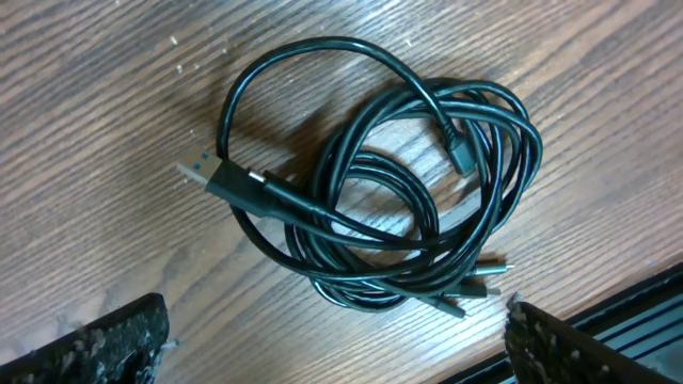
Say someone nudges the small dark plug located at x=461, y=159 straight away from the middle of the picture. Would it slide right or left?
Right.
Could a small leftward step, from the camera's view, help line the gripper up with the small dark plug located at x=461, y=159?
No.
